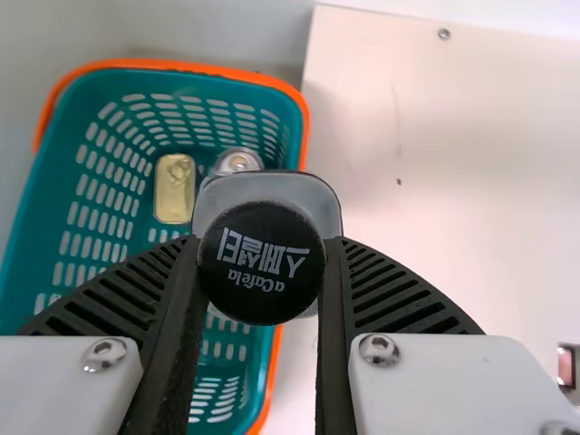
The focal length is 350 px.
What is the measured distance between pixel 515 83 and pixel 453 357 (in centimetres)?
49.0

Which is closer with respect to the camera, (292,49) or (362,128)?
(362,128)

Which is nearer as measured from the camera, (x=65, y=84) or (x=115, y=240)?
(x=65, y=84)

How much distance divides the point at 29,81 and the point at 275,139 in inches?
12.36

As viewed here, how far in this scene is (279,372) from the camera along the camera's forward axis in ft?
1.199

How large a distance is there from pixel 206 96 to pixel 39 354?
0.398m

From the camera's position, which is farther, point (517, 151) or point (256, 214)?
point (517, 151)

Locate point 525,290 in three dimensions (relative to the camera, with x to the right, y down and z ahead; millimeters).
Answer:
(260, 87, 387)

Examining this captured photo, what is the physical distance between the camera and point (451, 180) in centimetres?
41.2

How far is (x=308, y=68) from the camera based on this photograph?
0.439 metres

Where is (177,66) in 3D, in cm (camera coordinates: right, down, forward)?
(-12.5, -16.1, 38.9)

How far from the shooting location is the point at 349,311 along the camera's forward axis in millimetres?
87

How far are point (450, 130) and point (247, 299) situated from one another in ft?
1.305

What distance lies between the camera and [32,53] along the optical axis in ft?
1.420

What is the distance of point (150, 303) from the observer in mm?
89

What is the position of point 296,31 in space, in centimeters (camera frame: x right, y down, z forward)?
(1.0, -25.8, 50.3)

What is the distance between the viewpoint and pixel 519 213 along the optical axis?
1.329 feet

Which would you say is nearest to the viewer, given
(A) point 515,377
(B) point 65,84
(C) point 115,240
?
(A) point 515,377

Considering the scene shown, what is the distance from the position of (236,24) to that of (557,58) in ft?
1.413

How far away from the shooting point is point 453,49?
449 mm

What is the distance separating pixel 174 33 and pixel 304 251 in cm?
54.7

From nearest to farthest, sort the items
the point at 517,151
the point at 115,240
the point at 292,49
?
the point at 517,151, the point at 115,240, the point at 292,49

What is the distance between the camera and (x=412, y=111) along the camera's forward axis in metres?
0.429
